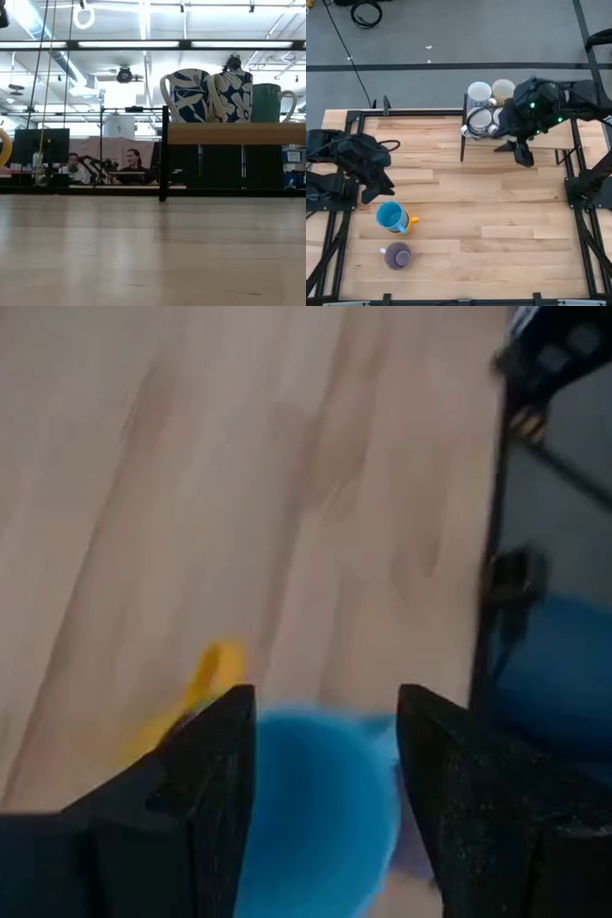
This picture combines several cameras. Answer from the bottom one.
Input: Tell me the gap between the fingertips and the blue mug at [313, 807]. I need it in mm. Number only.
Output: 133
